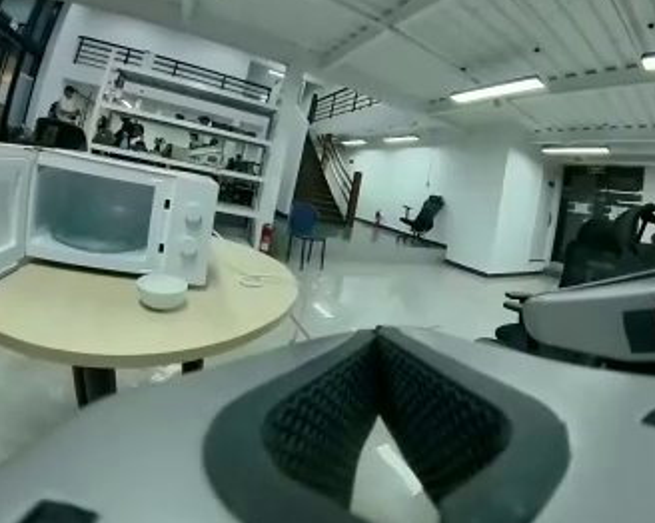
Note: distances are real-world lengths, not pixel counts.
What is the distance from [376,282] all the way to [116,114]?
352.0 centimetres

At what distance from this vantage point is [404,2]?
204.8 centimetres

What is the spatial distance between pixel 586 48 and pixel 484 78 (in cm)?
145.8

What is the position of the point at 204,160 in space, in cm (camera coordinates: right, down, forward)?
(-141.2, -107.4, 321.8)

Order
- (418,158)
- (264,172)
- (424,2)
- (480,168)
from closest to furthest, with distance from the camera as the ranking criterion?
(424,2) → (264,172) → (480,168) → (418,158)

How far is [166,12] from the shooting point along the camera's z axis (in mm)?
2686

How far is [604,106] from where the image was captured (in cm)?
267.1

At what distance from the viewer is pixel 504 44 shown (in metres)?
2.240

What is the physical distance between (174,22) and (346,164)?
3.738 m

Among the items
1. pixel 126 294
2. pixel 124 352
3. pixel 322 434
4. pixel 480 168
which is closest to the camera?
pixel 322 434

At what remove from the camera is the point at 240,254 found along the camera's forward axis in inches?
44.28

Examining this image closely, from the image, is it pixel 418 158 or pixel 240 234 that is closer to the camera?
pixel 240 234

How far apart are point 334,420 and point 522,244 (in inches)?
234.32

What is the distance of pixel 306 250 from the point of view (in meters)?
4.237

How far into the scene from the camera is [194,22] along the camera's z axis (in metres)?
2.858

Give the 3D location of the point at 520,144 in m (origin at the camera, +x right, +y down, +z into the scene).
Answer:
(3.341, -1.900, 4.305)

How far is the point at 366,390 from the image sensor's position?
0.104 meters

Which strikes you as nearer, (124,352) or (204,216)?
(124,352)

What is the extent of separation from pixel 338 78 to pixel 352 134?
62.67 inches

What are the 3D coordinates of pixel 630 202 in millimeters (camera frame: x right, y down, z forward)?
(5143, -683, 3642)

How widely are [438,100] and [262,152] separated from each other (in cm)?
303.7

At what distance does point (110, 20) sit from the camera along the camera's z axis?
375.9cm
